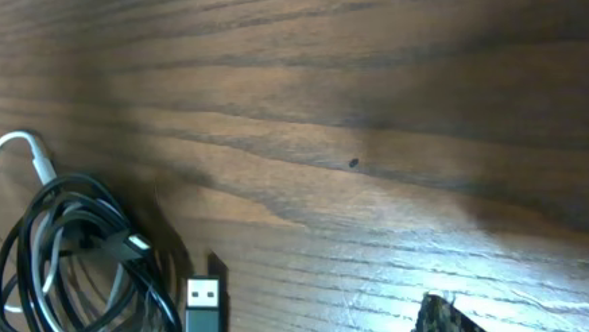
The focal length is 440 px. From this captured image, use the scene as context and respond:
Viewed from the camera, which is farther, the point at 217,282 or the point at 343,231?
the point at 217,282

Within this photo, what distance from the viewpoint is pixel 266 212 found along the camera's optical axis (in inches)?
6.27

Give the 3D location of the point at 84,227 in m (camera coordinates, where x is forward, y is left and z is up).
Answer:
(0.206, 0.102, -0.030)

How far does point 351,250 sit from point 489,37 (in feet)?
0.240

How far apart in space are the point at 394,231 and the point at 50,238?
0.175 metres

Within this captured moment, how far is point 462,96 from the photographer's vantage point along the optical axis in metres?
0.120

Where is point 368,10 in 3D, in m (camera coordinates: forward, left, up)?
(0.132, -0.022, 0.046)

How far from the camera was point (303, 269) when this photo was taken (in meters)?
0.153

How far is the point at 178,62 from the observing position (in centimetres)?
17.7

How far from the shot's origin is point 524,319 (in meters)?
0.116

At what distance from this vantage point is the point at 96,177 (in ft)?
0.703

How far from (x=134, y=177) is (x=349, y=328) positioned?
0.118 meters

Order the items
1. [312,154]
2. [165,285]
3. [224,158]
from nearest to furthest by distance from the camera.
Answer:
[312,154] → [224,158] → [165,285]

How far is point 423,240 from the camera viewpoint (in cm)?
12.9

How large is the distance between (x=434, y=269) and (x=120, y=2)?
0.554ft

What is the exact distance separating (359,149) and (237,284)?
0.244ft

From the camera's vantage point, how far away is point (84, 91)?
0.213 m

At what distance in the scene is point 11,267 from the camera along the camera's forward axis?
0.900ft

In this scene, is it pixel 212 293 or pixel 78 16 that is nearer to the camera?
pixel 212 293

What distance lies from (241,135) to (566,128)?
101 mm

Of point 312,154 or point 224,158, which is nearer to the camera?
point 312,154

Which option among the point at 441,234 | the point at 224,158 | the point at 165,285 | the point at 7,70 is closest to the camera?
the point at 441,234

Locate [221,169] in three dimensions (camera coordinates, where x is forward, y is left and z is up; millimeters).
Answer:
(169, 28, -1)
